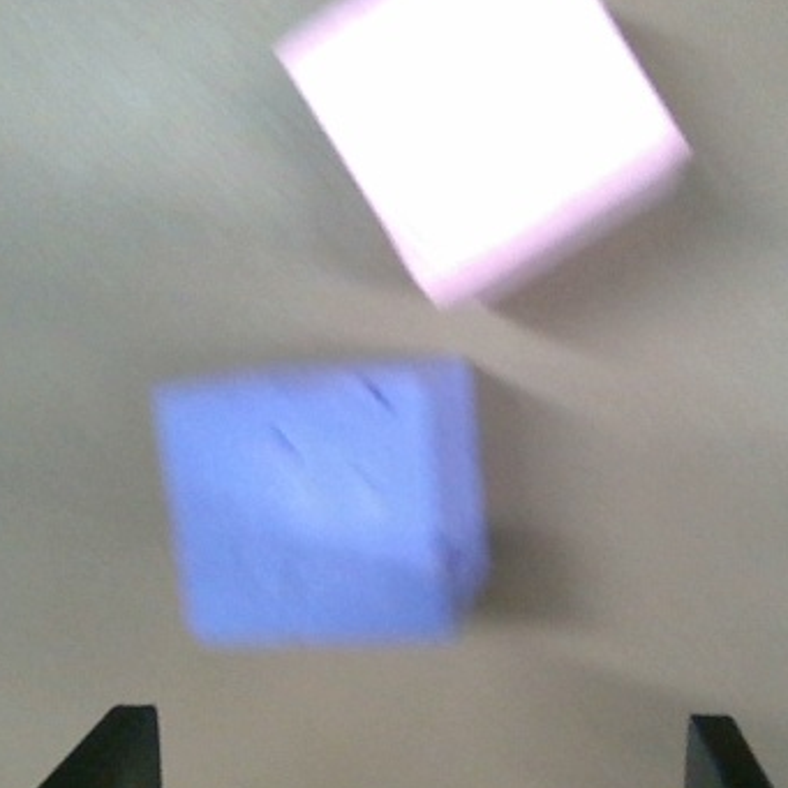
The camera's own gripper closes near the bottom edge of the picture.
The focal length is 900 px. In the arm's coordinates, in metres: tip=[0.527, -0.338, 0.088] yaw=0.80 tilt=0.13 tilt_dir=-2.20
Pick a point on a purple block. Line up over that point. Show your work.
Purple block: at (322, 486)
Where the gripper would land: (489, 601)
Gap right in the picture ≈ -0.029 m
Gap up in the picture ≈ 0.044 m
Picture right, in the arm's axes = (cos(yaw), sin(yaw)) = (cos(0.80), sin(0.80)) = (0.697, 0.717)
Picture up, in the arm's axes = (-sin(yaw), cos(yaw)) = (-0.717, 0.697)
Move = gap right × picture right + gap up × picture up = -0.029 × (0.697, 0.717) + 0.044 × (-0.717, 0.697) = (-0.052, 0.010) m
Goal = tip + move = (0.527, -0.338) + (-0.052, 0.010) = (0.475, -0.328) m
Length of the move = √((-0.052)² + 0.010²) = 0.053 m
Lined up before moving (within 0.02 m)? 0.053 ≥ 0.02, so no
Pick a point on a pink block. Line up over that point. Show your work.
Pink block: at (470, 77)
Where the gripper would land: (489, 601)
Gap right in the picture ≈ 0.007 m (measured parallel to the ground, though from here the point appears left of the landing spot)
Gap up in the picture ≈ 0.128 m
Picture right, in the arm's axes = (cos(yaw), sin(yaw)) = (cos(0.80), sin(0.80)) = (0.697, 0.717)
Picture up, in the arm's axes = (-sin(yaw), cos(yaw)) = (-0.717, 0.697)
Move = gap right × picture right + gap up × picture up = 0.007 × (0.697, 0.717) + 0.128 × (-0.717, 0.697) = (-0.087, 0.094) m
Goal = tip + move = (0.527, -0.338) + (-0.087, 0.094) = (0.440, -0.244) m
Length of the move = √((-0.087)² + 0.094²) = 0.128 m
Lined up before moving (within 0.02 m)? 0.128 ≥ 0.02, so no
